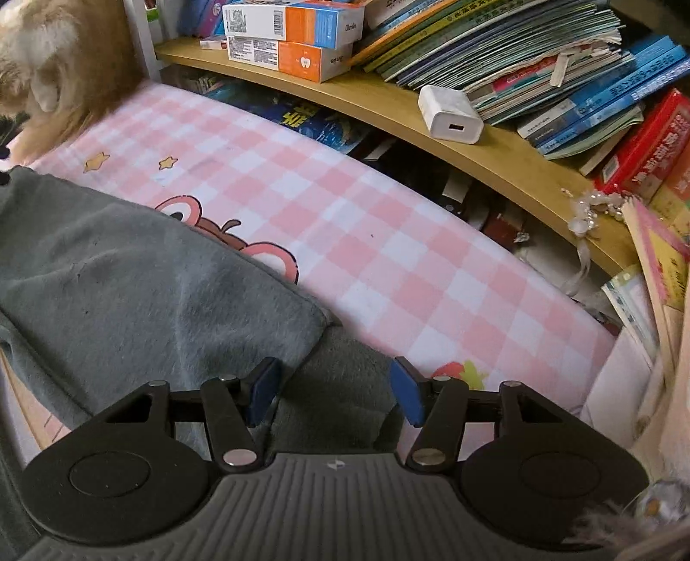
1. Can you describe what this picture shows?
A black gripper reaches over a pink-and-white checkered surface with grey fabric lying on it, beside a wooden shelf holding books, boxes and a white charger.
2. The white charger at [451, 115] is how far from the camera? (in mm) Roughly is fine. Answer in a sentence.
The camera is separated from the white charger at [451, 115] by 199 mm.
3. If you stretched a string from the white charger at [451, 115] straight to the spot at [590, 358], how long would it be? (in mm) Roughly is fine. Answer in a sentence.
The distance from the white charger at [451, 115] to the spot at [590, 358] is 202 mm.
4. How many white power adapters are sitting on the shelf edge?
There is one white power adapter on the shelf edge.
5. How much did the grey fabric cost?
I can't tell the price of the grey fabric from a photo.
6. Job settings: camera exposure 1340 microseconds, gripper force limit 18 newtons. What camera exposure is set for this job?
1340 microseconds
